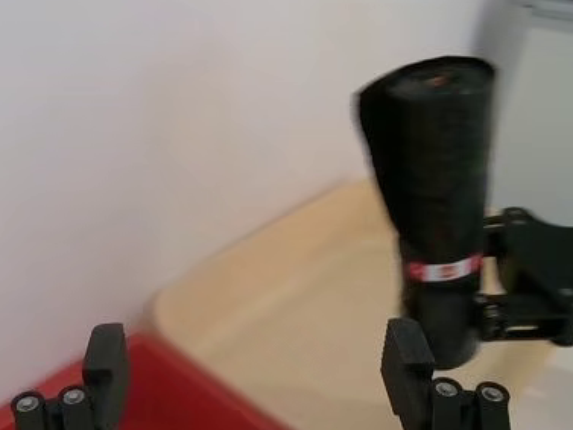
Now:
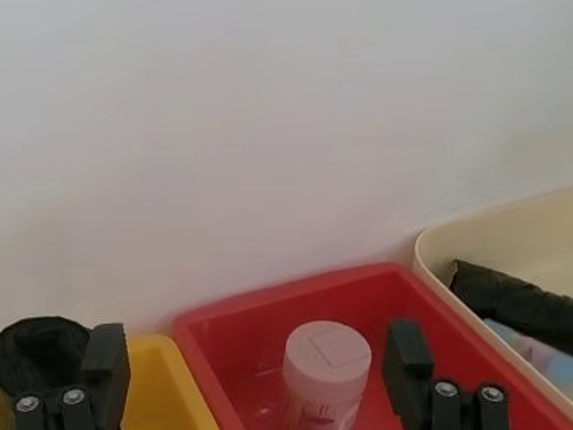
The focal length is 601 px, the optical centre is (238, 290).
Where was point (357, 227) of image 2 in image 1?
[90, 311]
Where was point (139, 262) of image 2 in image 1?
out of view
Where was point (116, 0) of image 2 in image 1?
out of view
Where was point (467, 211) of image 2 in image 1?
[197, 261]
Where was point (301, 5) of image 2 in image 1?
out of view
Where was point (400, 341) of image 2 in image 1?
on the gripper
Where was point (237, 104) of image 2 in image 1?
out of view
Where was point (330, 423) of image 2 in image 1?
out of view
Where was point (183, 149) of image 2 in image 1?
out of view
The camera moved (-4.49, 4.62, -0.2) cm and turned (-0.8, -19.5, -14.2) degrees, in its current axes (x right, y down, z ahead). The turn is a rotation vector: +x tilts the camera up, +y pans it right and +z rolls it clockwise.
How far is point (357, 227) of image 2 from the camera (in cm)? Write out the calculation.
Same point in image 1: (90, 311)
Lens distortion: small
Without the rotation = (90, 311) rotated by (0.8, 19.5, 14.2) degrees = (296, 291)
Shift in y = 291 - 227 = 64 px
Pixels from centre = 291 - 290 = 1 px
Depth = (focal length * move down - pixels from centre * move ahead) / shift = (601 * 4.62 - 1 * (-0.2)) / 64 = (2776.62 - (-0.2)) / 64 = 2776.82 / 64 = 43.4 cm
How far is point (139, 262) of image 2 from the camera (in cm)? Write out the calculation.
Same point in image 1: out of view, so can't triangulate
Estimated depth ≈ 35.6 cm
